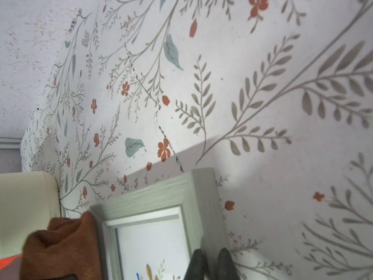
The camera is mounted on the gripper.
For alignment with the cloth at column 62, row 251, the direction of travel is left.
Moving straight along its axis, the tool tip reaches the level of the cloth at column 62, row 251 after 3 cm.
